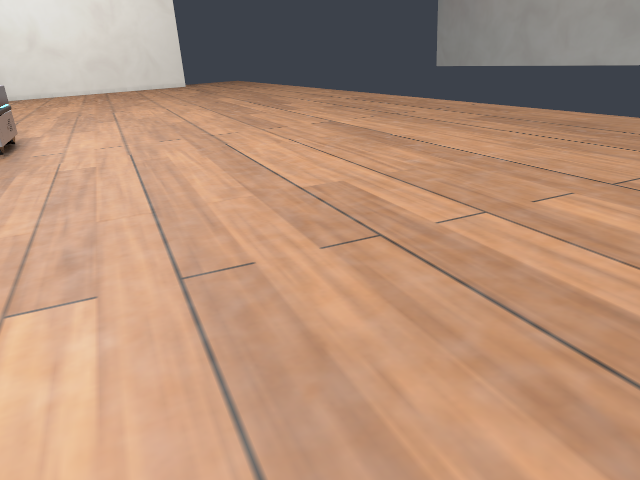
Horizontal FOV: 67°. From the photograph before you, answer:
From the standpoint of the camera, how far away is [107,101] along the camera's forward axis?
4348 millimetres

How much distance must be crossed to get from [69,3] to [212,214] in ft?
18.466

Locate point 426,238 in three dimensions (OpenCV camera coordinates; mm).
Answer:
(172, -2, 783)

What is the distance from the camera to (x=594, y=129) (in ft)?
5.272

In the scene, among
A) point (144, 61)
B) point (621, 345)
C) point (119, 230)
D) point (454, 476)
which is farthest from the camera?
point (144, 61)

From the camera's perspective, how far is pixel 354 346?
1.670 feet

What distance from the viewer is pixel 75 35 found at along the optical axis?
5.428 meters

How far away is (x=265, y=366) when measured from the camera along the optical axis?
0.485m

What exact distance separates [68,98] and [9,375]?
5484mm

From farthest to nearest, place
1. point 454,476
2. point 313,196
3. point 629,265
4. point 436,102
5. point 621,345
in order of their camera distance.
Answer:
point 436,102 > point 313,196 > point 629,265 > point 621,345 > point 454,476

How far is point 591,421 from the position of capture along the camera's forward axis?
15.35 inches

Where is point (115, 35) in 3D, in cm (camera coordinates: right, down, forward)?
(-235.1, -235.1, 558.2)

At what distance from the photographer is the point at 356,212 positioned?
93.1cm

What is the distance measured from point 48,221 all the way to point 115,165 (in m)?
0.562

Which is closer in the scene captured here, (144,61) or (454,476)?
(454,476)

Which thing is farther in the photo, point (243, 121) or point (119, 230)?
point (243, 121)

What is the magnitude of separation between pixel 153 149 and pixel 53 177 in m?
0.419

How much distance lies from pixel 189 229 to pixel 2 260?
0.998 feet

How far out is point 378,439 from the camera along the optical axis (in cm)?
38.6

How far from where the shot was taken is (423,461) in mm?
362

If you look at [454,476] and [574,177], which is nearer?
[454,476]

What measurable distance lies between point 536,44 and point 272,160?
5427mm

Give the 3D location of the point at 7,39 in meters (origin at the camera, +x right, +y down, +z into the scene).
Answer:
(-3.344, -2.146, 5.196)
